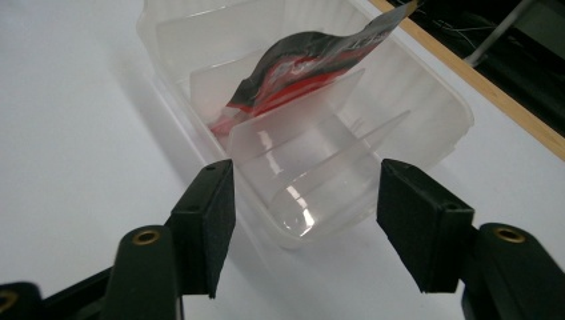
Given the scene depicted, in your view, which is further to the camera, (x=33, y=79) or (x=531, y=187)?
(x=531, y=187)

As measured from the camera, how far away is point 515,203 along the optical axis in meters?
0.278

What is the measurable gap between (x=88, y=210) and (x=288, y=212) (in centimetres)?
14.4

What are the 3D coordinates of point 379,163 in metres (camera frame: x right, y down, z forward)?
(0.090, 0.003, 0.268)

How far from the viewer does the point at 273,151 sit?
25.3cm

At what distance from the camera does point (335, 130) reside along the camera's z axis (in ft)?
0.911

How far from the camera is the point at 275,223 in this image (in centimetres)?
17.1

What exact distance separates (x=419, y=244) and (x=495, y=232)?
1.8cm

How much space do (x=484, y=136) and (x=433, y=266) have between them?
0.308 metres

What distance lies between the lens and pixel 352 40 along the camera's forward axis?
15.3cm

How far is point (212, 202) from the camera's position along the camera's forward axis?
7.5cm

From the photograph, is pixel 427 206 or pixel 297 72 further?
pixel 297 72

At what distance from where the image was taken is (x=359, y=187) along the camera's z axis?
0.252 m

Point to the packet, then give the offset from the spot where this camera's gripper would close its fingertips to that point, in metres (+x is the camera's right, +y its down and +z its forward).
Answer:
(300, 68), offset (0.001, -0.056, 0.045)

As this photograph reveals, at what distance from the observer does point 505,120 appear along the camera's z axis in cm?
33.4

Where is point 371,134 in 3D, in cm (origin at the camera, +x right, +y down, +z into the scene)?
(6.2, -1.8, 20.1)

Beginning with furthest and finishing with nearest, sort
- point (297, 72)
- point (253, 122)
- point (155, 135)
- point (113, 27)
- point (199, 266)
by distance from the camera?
point (113, 27)
point (155, 135)
point (253, 122)
point (297, 72)
point (199, 266)

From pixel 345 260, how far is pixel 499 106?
0.991ft

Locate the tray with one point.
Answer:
(428, 94)
